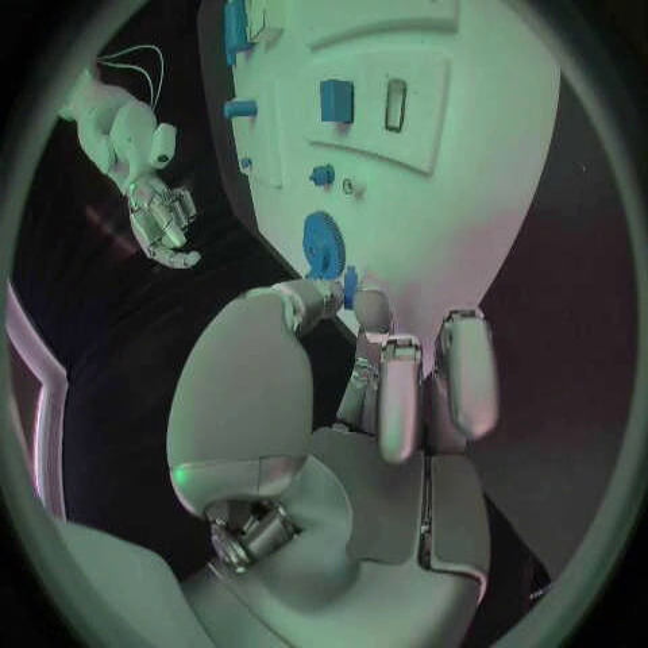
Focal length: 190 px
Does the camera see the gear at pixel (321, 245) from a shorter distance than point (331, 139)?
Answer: No
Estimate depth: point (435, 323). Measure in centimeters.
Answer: 12.2
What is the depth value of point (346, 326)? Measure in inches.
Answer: 9.2
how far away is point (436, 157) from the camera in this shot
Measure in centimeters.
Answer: 7.0
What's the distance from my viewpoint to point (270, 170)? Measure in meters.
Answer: 0.193
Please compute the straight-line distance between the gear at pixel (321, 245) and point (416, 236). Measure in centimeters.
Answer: 9.3
